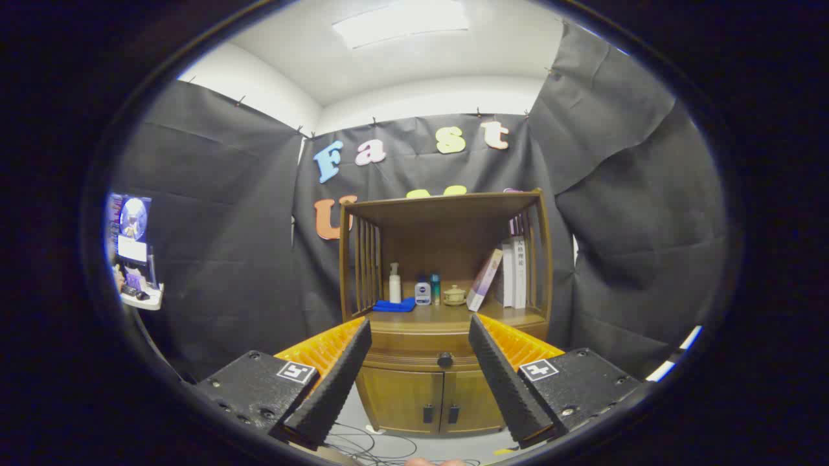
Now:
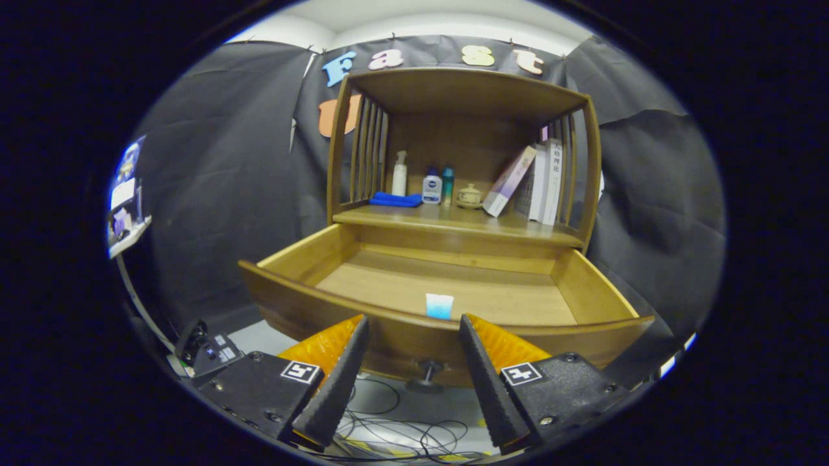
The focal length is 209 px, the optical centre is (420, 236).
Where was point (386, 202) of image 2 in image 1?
[386, 309]
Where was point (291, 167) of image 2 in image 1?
[294, 263]
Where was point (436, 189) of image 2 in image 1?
[426, 293]
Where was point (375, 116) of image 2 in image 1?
[369, 232]
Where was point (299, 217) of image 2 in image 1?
[305, 311]
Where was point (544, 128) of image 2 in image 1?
[510, 221]
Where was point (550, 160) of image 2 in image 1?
[515, 256]
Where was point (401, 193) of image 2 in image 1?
[398, 299]
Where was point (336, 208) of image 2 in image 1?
[349, 317]
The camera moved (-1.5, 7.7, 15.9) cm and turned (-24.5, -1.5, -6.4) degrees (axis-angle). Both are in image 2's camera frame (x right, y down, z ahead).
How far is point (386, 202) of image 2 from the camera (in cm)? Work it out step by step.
In image 1: (386, 309)
Lens distortion: too large to triangulate
Estimated depth ≈ 58.2 cm
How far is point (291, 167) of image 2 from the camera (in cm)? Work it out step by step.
In image 1: (294, 263)
Lens distortion: too large to triangulate
Estimated depth ≈ 98.6 cm
